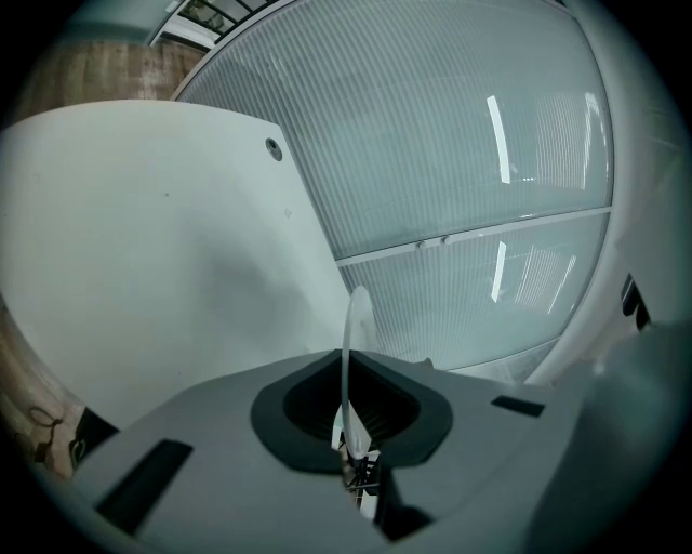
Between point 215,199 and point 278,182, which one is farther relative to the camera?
point 278,182

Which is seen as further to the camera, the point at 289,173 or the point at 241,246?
the point at 289,173

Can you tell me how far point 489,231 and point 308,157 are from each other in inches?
28.33

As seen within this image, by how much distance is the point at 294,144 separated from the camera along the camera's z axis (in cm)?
47.0

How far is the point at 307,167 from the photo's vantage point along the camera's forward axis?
1.682 feet

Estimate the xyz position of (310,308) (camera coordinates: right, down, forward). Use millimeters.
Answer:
(-89, 86, 396)

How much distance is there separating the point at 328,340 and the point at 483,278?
73.7 cm

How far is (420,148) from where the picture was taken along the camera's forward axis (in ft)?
1.386

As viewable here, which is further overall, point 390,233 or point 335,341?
point 390,233

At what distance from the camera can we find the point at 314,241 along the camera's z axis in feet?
1.566

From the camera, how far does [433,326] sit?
0.838 m

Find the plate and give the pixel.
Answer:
(356, 325)

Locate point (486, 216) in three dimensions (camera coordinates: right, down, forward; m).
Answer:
(0.534, -0.221, 0.495)

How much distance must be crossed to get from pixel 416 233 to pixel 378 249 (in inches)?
6.30

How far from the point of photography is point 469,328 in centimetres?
80.9

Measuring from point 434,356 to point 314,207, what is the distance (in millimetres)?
1186

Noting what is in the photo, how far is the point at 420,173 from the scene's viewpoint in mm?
469

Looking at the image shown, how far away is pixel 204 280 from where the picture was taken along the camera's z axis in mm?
168
